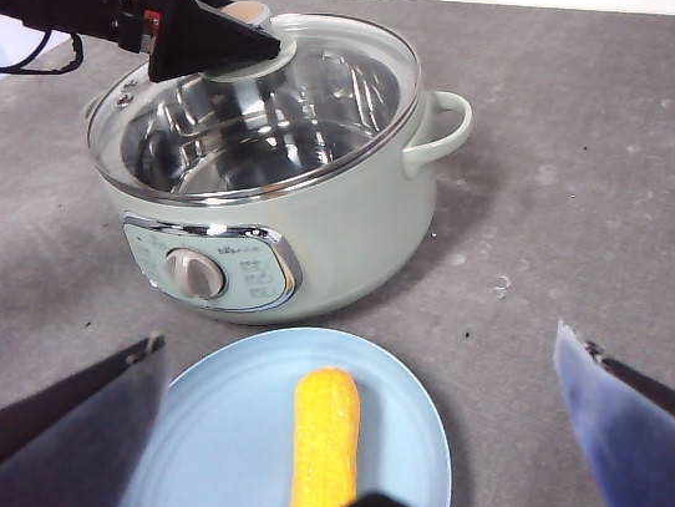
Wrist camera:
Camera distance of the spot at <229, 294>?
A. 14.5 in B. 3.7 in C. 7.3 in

A. 14.5 in

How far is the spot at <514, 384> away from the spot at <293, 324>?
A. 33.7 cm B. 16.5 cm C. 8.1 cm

B. 16.5 cm

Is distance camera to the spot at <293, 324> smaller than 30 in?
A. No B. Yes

B. Yes

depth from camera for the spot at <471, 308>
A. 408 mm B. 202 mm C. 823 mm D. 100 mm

A. 408 mm

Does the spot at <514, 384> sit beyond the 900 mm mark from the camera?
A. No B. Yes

A. No

